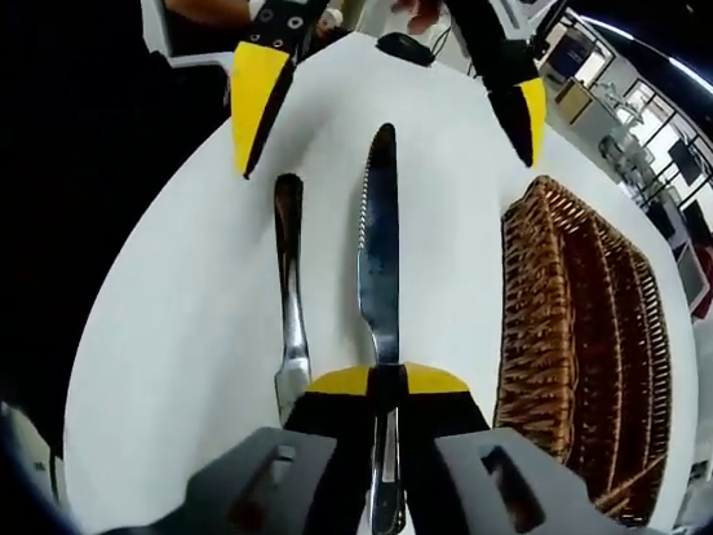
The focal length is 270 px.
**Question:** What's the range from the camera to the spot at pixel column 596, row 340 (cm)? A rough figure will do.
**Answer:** approximately 15 centimeters

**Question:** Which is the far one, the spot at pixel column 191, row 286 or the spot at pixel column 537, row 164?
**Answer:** the spot at pixel column 537, row 164

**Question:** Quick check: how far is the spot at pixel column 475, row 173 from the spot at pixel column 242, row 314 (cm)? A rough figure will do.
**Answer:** approximately 23 centimeters

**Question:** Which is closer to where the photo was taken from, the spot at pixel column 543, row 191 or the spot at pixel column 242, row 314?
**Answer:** the spot at pixel column 242, row 314

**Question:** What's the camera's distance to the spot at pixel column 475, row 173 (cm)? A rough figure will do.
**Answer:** approximately 23 centimeters

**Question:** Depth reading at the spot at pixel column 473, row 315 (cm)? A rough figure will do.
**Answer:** approximately 16 centimeters

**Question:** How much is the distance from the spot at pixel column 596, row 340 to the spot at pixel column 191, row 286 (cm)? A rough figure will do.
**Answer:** approximately 28 centimeters

